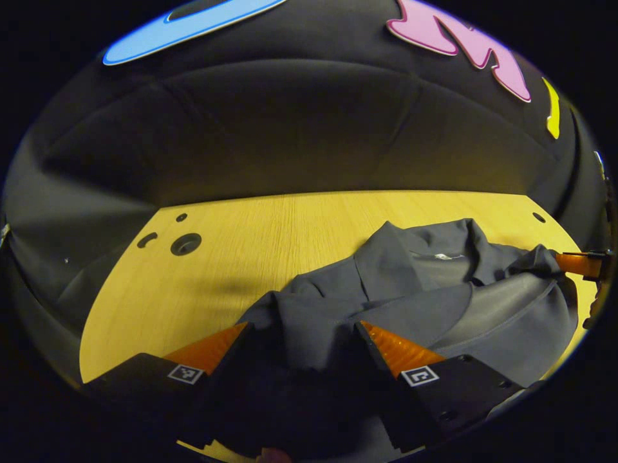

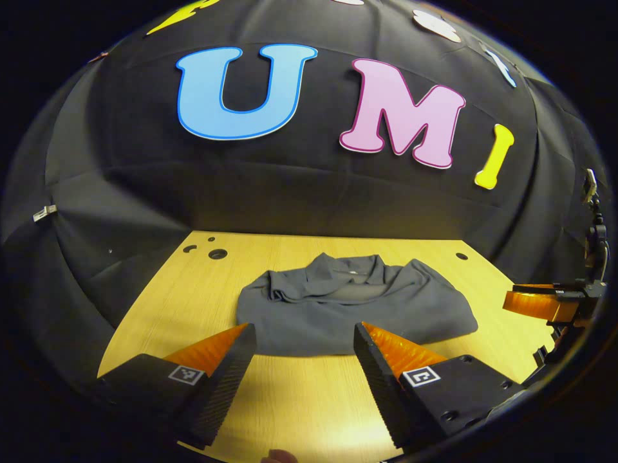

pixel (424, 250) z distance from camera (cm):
62.5
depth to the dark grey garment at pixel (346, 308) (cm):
36.5
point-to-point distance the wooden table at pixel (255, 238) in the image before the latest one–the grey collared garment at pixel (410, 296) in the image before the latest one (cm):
20.5
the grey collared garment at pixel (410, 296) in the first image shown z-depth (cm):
17.8
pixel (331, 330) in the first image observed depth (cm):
14.8
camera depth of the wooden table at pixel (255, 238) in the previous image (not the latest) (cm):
27.0
